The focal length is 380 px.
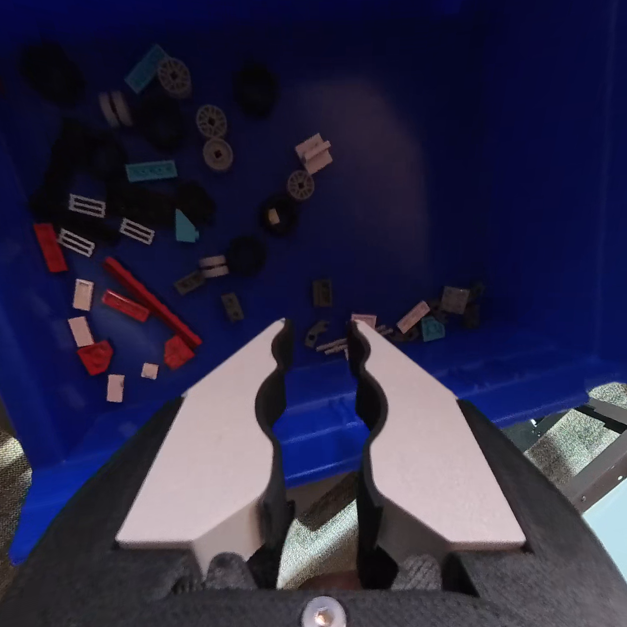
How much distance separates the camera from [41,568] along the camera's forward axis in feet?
0.18

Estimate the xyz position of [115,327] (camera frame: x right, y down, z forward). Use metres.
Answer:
(-0.111, 0.010, 0.217)

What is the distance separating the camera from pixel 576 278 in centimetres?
19.8

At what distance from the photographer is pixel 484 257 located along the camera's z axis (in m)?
0.26

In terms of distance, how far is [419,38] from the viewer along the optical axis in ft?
0.76

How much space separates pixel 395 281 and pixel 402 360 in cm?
14.2

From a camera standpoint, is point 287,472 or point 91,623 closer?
point 91,623

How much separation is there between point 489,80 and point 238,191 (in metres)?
0.16

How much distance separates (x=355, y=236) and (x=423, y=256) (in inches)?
1.88

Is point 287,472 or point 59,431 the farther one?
point 59,431

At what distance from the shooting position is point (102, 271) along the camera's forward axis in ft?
0.70

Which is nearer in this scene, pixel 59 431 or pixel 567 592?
pixel 567 592

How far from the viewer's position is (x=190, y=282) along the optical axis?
0.22 m

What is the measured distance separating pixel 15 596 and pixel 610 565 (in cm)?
9.3

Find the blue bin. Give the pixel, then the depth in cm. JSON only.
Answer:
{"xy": [459, 157], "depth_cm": 24.3}

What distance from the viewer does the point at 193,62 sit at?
21.0 cm

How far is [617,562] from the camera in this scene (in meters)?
0.97

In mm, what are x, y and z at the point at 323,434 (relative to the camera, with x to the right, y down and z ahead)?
(5, 57, 167)
